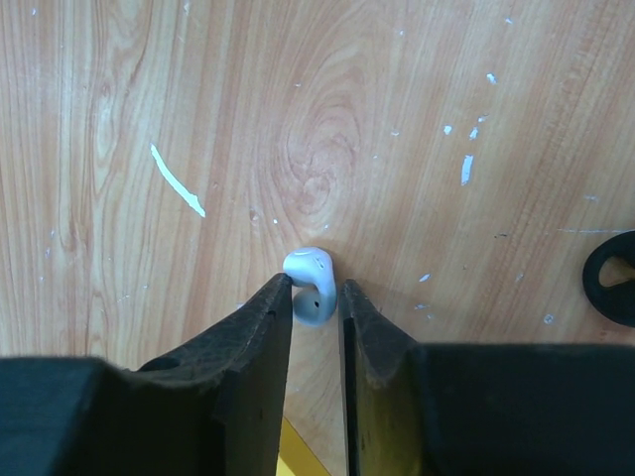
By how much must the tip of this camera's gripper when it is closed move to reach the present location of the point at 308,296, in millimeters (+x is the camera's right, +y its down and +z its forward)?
(-2, 3, 3)

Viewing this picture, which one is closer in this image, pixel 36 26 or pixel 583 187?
pixel 583 187

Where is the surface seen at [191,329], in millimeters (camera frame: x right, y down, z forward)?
(-54, 40, 185)

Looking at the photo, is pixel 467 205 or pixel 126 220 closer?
pixel 467 205

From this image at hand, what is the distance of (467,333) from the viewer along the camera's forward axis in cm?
14.2

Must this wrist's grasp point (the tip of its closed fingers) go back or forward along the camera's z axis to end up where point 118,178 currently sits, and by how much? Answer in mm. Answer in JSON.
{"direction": "forward", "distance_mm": 26}

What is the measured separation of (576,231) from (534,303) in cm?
2.6

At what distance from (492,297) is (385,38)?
0.087 metres

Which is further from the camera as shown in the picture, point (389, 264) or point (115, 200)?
point (115, 200)

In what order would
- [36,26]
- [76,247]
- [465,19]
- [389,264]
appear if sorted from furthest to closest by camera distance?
[76,247] → [36,26] → [389,264] → [465,19]

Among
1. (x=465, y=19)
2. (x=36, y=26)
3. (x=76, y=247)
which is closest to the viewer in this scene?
(x=465, y=19)

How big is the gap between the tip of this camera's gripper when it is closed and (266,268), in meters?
0.023

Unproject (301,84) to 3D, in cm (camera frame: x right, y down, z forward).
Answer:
(-0.5, -5.0, 13.8)

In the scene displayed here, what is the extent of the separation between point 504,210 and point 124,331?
0.564ft

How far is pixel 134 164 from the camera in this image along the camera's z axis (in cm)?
17.1

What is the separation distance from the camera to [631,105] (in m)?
0.108

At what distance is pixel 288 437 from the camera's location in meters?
0.176

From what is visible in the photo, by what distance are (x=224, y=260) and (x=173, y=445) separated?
11.7 centimetres

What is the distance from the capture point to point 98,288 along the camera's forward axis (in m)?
0.198

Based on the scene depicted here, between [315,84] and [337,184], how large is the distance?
0.108 ft

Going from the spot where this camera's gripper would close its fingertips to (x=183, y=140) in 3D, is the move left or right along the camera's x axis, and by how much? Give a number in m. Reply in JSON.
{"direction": "left", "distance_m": 0.049}

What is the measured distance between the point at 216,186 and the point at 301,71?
5.3 cm

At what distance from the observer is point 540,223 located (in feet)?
0.408

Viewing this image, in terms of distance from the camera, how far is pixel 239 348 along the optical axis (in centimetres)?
8.8

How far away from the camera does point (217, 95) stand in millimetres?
149

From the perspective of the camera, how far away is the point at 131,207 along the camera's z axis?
0.177 metres

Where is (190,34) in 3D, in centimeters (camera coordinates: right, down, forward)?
(-4.4, -7.0, 14.6)
